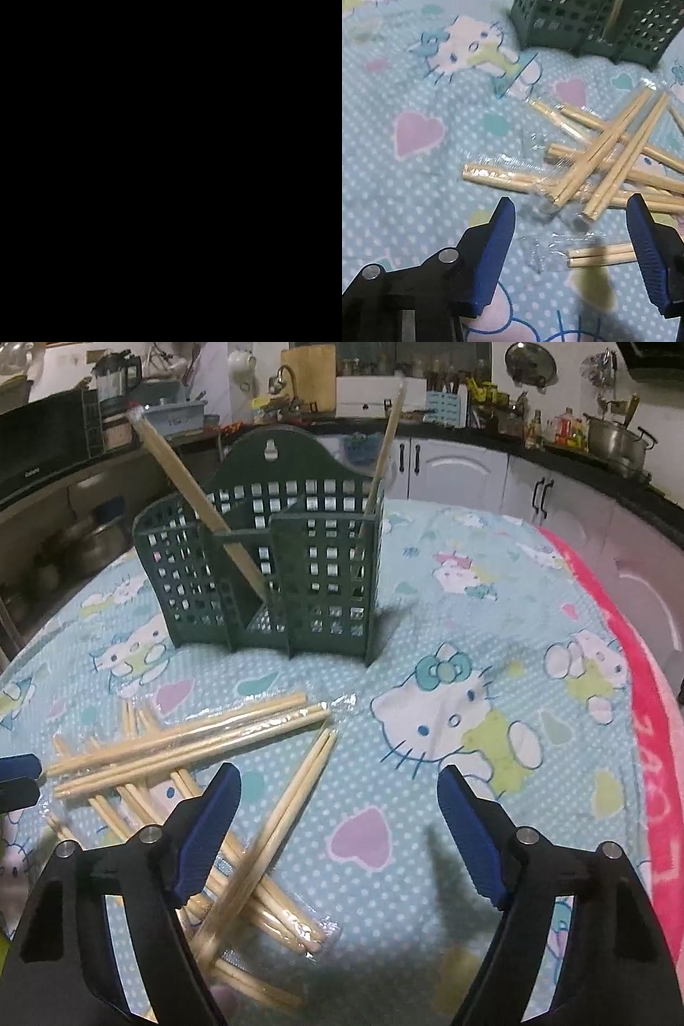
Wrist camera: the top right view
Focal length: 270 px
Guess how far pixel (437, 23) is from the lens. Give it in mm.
That's 209mm.
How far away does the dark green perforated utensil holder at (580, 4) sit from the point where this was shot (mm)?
195mm.
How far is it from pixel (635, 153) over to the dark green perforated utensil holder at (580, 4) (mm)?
My estimate is 136mm.
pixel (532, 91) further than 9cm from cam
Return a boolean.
True
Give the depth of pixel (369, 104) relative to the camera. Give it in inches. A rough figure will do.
Close to 6in.
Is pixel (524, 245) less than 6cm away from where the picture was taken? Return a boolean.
False
